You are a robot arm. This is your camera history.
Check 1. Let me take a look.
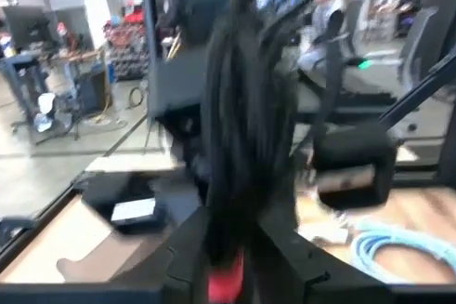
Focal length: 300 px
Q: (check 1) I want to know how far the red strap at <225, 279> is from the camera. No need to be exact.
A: about 12 cm
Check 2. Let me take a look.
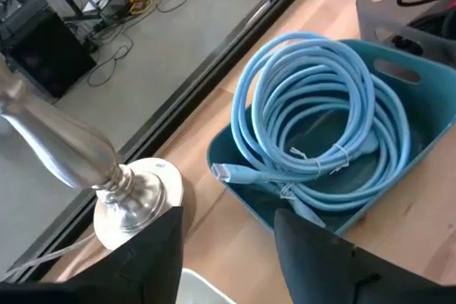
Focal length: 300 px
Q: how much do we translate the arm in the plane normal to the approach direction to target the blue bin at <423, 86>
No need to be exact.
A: right 19 cm / up 3 cm
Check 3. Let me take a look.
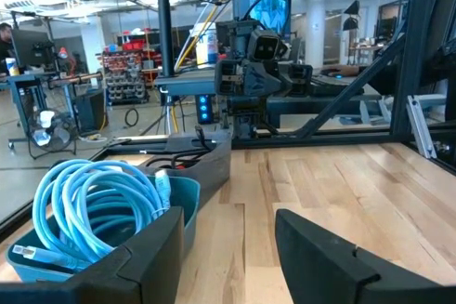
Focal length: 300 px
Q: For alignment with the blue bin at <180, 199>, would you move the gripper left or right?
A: left
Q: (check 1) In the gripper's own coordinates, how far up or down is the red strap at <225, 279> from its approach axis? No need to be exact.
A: down 3 cm
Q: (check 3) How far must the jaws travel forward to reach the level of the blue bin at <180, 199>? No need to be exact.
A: about 25 cm
